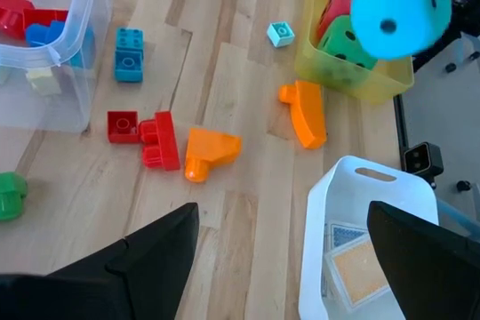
### For alignment with the yellow tray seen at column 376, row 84, what lateral step should the arm take?
6.5 inches right.

### To center the gripper on the orange block seen at column 301, row 94, go left or right?
Right.

### In the wrist camera's image, what's the vertical gap between the red die seen at column 329, row 16 and the gripper's pointing direction?
4.6 inches up.

### How much distance separates the camera from the orange block seen at column 301, row 94?
Roughly 16.2 inches.

### In the approach direction, what's the distance between the fingertips and the red die seen at column 329, row 16?
Roughly 15.6 inches.

### Compute the x-y correction (end-effector frame, no approach) needed to point the gripper at the green die seen at column 340, row 44.
4.2 inches right, 2.9 inches up.

### In the direction the fingers point, how far is the yellow tray ahead of the jaws?
Roughly 13.9 inches.

### Do I correct left or right to get aligned with the red die seen at column 329, row 16?
Right.

